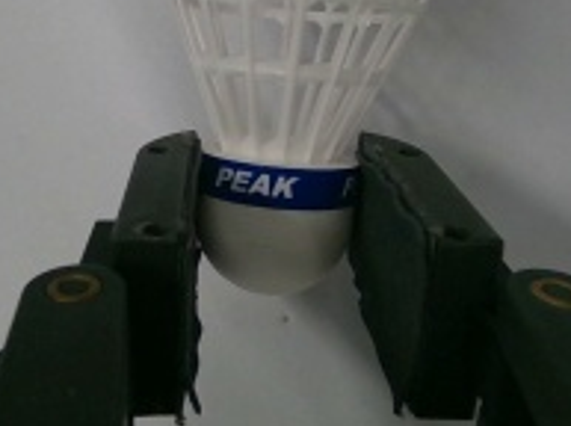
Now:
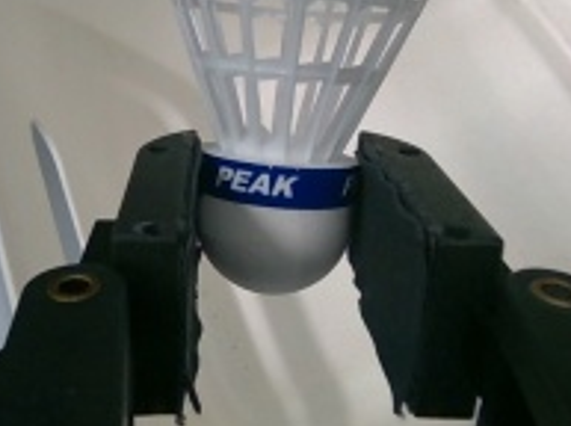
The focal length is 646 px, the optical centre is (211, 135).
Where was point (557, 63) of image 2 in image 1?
out of view
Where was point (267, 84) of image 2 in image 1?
moved
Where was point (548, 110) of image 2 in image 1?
out of view
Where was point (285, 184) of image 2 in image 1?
moved
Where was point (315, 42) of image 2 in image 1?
moved
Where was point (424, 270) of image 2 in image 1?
on the gripper
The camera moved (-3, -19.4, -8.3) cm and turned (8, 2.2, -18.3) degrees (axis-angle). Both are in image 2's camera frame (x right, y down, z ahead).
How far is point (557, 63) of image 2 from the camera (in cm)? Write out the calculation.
Same point in image 1: out of view, so can't triangulate
Depth by eye ≈ 29.5 cm
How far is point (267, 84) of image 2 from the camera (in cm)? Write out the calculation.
Same point in image 1: it moved, so can't triangulate
Depth by eye ≈ 7.9 cm
